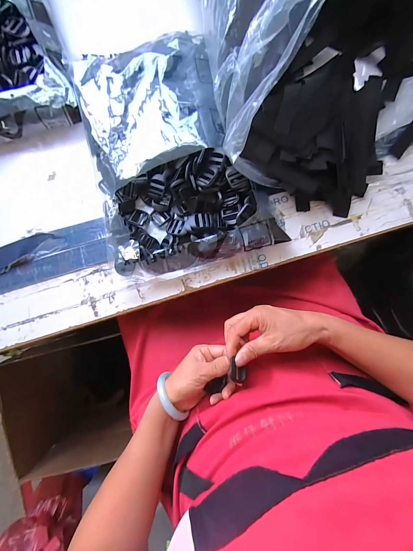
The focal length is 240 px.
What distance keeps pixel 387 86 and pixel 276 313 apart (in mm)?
449

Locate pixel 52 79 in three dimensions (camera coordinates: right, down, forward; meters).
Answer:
(-0.246, -0.314, 0.378)

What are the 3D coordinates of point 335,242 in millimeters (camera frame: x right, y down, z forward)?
(213, -55, 389)

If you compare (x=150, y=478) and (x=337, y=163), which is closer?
(x=150, y=478)

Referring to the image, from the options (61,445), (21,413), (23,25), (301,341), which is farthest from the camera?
(61,445)

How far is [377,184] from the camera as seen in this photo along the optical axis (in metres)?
0.40

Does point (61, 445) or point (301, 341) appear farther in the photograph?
point (61, 445)

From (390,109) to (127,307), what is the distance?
55.3 cm

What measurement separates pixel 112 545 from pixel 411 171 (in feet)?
2.26

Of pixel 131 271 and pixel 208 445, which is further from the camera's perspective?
pixel 131 271

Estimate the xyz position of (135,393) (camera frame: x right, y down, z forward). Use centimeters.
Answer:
(-12.6, 21.0, 41.9)

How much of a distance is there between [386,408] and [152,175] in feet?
1.50

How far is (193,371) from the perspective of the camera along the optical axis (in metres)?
0.33

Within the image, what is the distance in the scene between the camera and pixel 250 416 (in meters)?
0.30

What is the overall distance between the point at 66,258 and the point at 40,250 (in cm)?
5.1

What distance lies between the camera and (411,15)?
379 mm

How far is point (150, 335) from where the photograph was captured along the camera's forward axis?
434 millimetres

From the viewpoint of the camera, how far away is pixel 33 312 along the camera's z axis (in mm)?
390

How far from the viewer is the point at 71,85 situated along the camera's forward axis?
0.38 m

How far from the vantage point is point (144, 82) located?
35.2 centimetres

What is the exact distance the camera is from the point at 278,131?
0.35 m

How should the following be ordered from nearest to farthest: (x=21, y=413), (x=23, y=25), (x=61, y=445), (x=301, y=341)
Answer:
(x=301, y=341) < (x=23, y=25) < (x=21, y=413) < (x=61, y=445)
